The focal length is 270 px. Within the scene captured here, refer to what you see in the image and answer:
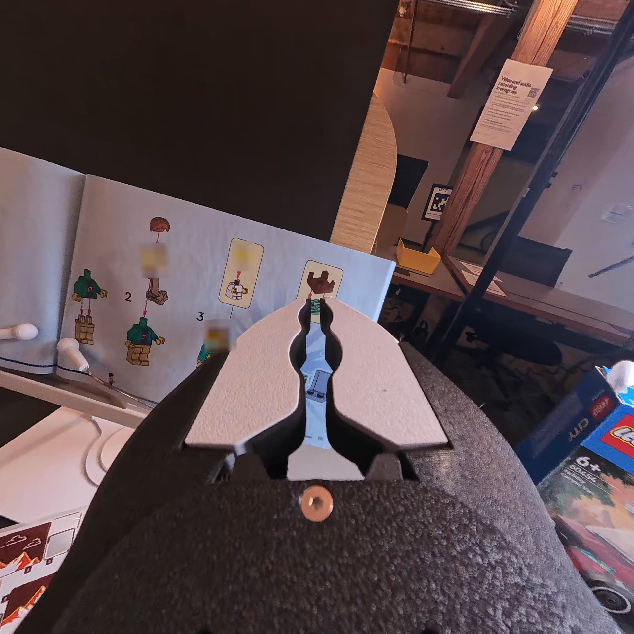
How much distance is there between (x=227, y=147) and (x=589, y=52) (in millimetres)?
4900

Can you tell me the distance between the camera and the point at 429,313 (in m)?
1.94

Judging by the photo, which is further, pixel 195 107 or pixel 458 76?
pixel 458 76

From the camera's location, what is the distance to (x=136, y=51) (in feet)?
0.47

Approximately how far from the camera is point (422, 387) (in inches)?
3.07

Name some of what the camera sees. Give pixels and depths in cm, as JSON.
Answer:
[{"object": "instruction booklet", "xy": [192, 274], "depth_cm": 15.2}, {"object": "set box", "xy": [600, 480], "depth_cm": 21.7}]

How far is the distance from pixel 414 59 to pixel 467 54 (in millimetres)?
1061

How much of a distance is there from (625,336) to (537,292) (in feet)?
1.40

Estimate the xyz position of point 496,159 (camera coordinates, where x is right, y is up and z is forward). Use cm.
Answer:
(124.6, 109.4, 184.9)

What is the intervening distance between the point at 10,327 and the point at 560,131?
1335mm

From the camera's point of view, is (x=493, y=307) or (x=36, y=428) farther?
(x=493, y=307)

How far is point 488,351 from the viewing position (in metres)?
1.93

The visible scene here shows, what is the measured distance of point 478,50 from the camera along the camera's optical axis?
346.5 centimetres

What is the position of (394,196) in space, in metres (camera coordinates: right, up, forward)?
(0.364, 0.562, 1.245)

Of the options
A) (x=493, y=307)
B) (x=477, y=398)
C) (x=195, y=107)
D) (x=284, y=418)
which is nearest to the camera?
(x=284, y=418)

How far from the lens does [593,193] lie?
330.1cm

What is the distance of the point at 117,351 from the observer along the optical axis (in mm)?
162

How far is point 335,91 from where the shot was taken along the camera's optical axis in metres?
0.14
